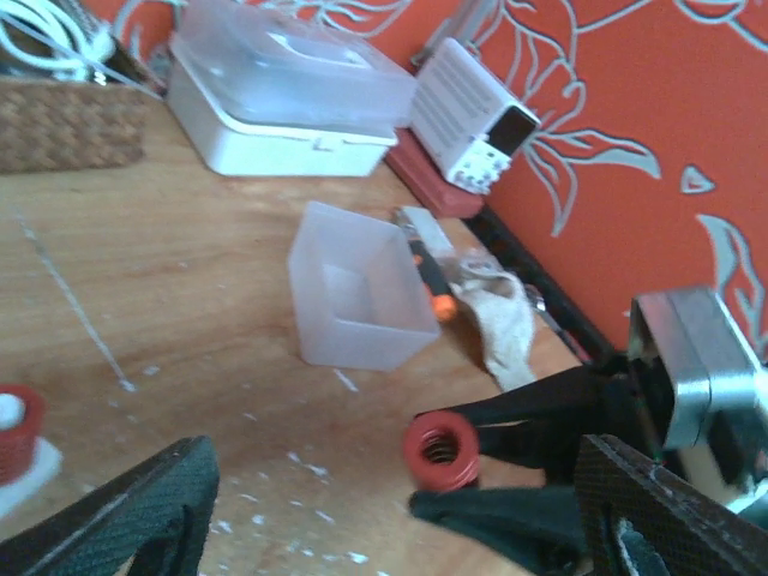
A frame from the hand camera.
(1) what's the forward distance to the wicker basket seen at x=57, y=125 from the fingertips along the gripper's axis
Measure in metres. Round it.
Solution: 0.30 m
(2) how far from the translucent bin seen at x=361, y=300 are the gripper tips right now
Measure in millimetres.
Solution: 405 mm
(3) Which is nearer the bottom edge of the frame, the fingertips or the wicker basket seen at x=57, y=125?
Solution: The fingertips
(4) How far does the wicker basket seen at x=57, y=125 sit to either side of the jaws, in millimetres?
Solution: Left 263 mm
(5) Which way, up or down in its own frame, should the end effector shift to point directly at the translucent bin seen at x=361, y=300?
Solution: Down
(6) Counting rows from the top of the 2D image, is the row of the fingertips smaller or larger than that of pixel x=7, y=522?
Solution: Smaller
